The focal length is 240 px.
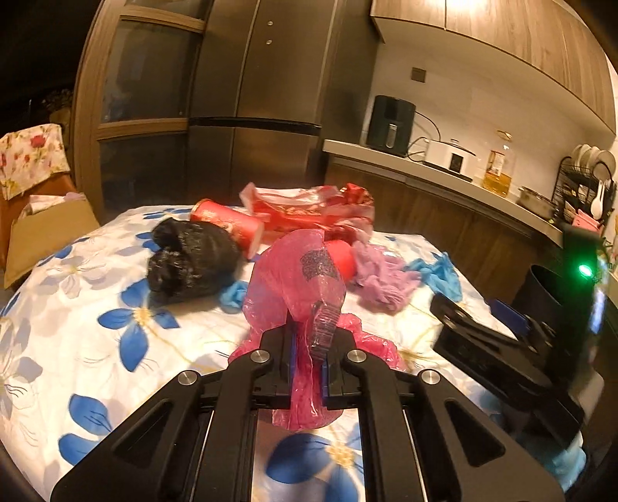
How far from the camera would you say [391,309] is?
0.822 feet

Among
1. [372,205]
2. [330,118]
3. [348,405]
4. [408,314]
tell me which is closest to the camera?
[348,405]

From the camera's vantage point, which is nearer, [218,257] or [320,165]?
[218,257]

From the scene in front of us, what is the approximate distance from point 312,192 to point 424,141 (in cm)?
98.9

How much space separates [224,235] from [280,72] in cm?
81.2

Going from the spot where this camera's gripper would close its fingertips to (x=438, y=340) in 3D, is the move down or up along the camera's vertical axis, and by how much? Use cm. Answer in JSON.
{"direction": "down", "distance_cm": 1.8}

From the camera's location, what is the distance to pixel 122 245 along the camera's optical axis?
262mm

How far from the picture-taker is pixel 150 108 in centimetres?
83.2

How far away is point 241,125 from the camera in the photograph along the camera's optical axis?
0.86 metres

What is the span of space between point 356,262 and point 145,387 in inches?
9.47

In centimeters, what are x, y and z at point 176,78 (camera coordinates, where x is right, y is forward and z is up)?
(-69.9, 87.5, 92.7)

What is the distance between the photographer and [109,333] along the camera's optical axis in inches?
5.71

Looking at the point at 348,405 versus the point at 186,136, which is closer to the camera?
the point at 348,405

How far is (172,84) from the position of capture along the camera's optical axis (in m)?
0.88

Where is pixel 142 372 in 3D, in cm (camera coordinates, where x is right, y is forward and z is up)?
(-12.3, 13.0, -8.9)

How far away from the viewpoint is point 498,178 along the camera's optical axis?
864 mm

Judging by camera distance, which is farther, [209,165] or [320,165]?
[209,165]

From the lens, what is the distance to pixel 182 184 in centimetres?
115.1

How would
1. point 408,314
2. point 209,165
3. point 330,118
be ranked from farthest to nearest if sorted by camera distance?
point 209,165, point 330,118, point 408,314

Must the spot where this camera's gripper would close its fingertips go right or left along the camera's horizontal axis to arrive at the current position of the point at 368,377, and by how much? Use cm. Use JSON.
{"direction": "right", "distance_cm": 1.9}

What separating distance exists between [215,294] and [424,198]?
0.82m

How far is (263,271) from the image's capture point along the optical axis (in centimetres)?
12.5

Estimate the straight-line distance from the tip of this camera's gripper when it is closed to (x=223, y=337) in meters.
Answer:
0.10

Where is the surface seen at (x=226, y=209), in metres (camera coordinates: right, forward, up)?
(-0.103, 0.289, 0.055)

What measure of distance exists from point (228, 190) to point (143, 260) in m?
0.83

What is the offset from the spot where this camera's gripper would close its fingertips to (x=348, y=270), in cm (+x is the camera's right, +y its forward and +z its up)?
(4.5, 12.4, 1.6)

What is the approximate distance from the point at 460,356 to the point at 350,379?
0.286 feet
